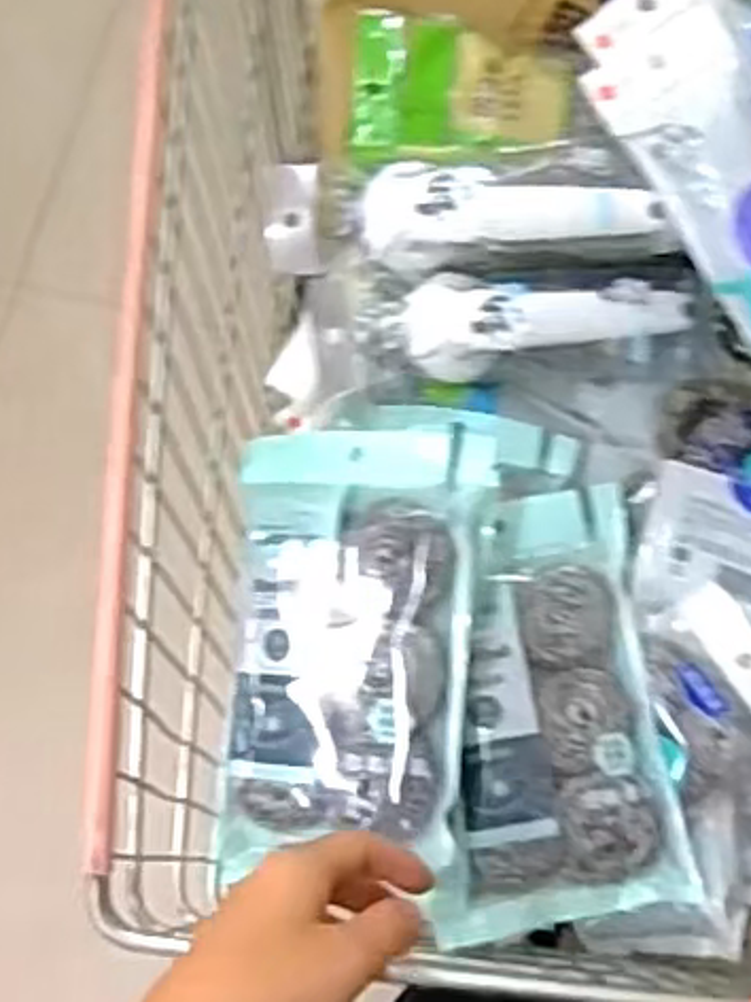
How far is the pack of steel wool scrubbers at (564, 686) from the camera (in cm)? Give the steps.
Edges: (503, 500), (588, 918)
Real size ≈ 24.7 cm
Size in the image = √((588 − 503)² + (918 − 500)²) = 427 px
Focal length ≈ 1230 px
Distance from the camera = focal length × real size ÷ size in the image = 1230 × 24.7 ÷ 427 = 71.1 cm
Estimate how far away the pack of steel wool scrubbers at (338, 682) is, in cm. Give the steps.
Edges: (462, 429), (435, 873)
Real size ≈ 24.9 cm
Size in the image = √((462 − 435)² + (873 − 429)²) = 445 px
Distance from the camera = focal length × real size ÷ size in the image = 1230 × 24.9 ÷ 445 = 68.8 cm
